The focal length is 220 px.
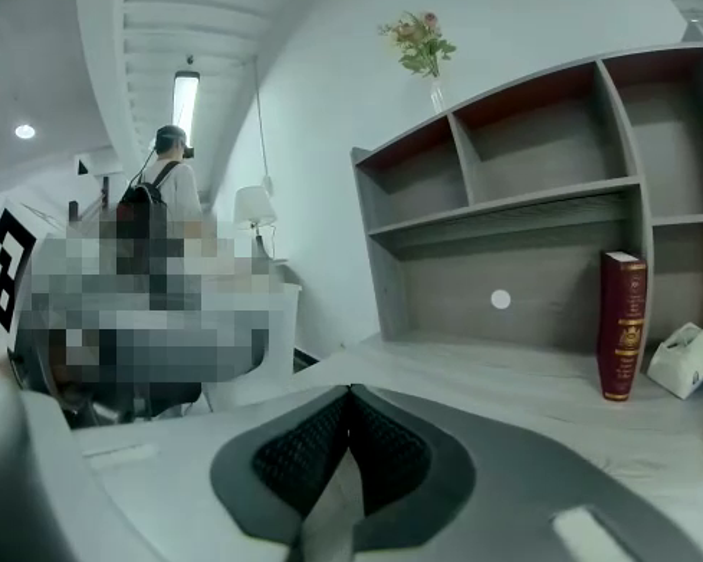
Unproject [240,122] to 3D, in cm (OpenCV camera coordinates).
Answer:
(-110.7, -158.7, 176.5)

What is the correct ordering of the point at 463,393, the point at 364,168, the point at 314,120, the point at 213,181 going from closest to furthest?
1. the point at 463,393
2. the point at 364,168
3. the point at 314,120
4. the point at 213,181

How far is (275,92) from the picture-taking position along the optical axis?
118.5 centimetres

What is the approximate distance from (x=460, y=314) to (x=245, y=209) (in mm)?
982

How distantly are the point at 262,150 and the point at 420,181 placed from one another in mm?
1422

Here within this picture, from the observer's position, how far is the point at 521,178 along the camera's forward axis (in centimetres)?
39.7

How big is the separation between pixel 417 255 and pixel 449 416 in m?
0.62

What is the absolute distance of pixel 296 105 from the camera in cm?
102.2

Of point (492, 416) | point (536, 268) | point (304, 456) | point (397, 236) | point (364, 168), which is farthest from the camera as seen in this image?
point (397, 236)

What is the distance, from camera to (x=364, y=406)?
3.57 inches

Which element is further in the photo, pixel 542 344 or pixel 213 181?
pixel 213 181

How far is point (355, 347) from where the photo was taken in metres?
0.67

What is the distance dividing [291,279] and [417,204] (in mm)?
1043

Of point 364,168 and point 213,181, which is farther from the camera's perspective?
point 213,181

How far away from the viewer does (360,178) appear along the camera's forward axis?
618 mm

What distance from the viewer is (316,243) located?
1.11 metres

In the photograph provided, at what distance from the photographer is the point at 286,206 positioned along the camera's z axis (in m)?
1.30

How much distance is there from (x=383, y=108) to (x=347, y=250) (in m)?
0.57

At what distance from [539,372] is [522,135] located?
51.8cm

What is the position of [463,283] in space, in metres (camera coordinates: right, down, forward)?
(0.310, 0.007, 0.562)

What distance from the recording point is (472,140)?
1.391 feet

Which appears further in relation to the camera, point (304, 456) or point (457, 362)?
point (457, 362)

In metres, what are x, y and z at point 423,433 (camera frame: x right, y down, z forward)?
(0.024, 0.051, 0.061)
